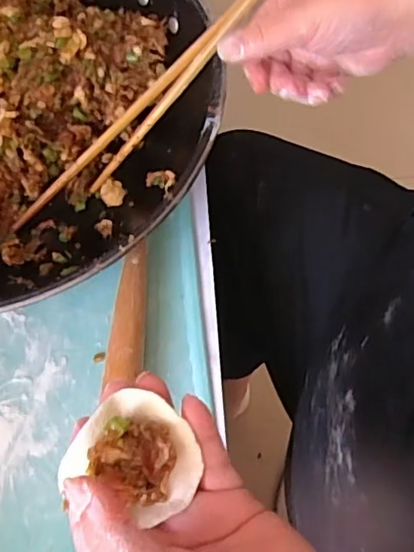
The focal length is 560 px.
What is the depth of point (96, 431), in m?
0.220
